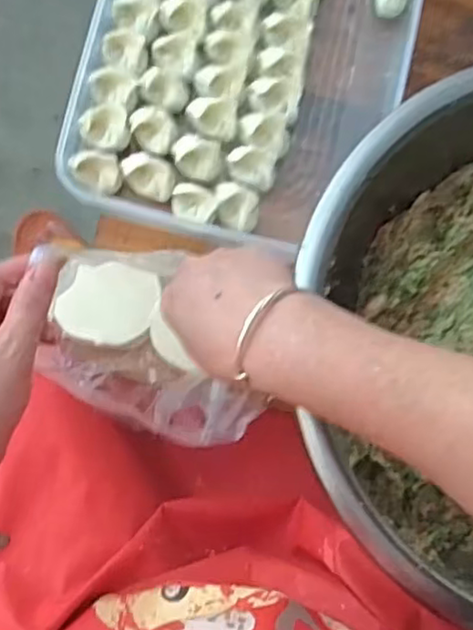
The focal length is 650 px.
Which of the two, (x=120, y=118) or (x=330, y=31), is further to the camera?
(x=330, y=31)

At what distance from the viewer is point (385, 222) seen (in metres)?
0.53

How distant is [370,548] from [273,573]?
0.15 m

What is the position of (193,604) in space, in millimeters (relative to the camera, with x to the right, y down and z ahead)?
(-29, 196, 413)

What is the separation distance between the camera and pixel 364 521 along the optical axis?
0.38 metres

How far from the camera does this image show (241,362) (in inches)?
13.66

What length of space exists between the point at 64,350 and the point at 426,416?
29.2cm

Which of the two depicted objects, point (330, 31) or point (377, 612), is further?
point (330, 31)

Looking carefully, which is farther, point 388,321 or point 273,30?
point 273,30

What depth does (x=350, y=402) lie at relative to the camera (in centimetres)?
32.3

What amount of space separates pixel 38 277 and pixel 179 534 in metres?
0.27

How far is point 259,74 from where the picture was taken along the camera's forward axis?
23.18 inches

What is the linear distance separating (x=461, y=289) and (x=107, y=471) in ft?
1.05

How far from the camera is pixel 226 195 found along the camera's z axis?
0.54 m

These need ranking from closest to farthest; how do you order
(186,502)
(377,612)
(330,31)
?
1. (377,612)
2. (186,502)
3. (330,31)

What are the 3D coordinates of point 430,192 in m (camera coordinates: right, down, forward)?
(0.149, -0.091, 0.534)

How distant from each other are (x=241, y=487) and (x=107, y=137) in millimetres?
329

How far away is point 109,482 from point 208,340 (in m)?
0.23

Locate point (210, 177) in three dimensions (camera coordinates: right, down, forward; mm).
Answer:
(-22, -108, 553)

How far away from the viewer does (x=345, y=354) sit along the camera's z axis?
324mm

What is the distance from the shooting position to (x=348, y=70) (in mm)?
619

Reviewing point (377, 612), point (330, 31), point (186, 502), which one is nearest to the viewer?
point (377, 612)

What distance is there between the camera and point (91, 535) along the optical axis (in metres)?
0.50
